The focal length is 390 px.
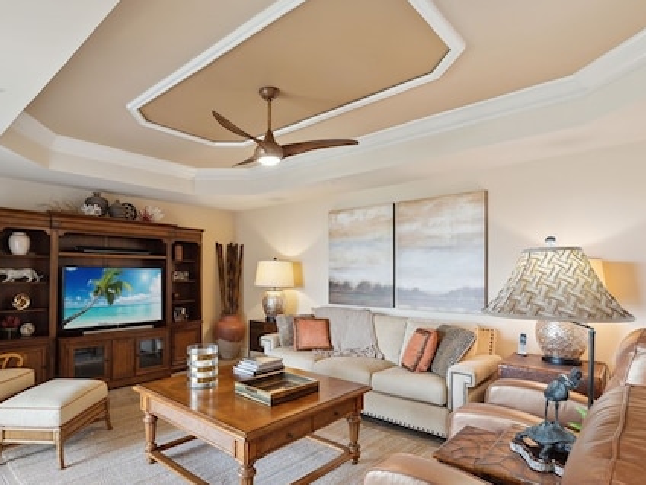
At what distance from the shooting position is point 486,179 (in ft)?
13.0

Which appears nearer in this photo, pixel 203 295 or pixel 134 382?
pixel 134 382

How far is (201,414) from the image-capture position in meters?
2.01

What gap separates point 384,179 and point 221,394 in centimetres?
272

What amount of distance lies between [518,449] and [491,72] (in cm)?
226

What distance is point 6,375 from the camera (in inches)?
105

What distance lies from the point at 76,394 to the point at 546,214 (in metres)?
4.01

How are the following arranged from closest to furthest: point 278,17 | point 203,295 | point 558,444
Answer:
point 558,444 < point 278,17 < point 203,295

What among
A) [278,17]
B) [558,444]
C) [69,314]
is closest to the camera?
[558,444]

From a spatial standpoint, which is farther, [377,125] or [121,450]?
[377,125]

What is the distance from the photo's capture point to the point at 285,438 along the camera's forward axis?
6.79 feet

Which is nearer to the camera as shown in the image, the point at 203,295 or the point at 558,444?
the point at 558,444

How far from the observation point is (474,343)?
11.3 feet

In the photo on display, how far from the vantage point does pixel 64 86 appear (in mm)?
2598

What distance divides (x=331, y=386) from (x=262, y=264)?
2.62 meters

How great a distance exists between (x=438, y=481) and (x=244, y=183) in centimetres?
401

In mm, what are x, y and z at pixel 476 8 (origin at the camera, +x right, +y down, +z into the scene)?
(723, -1135, 2165)

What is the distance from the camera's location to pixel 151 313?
15.2ft

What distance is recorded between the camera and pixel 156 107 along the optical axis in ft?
9.99

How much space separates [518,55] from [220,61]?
5.88 ft

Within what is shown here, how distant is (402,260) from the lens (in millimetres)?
4307

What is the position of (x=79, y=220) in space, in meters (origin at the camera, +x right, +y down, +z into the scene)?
(-2.61, -0.23, 3.89)

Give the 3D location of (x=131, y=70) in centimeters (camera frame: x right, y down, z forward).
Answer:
(-125, -110, 248)
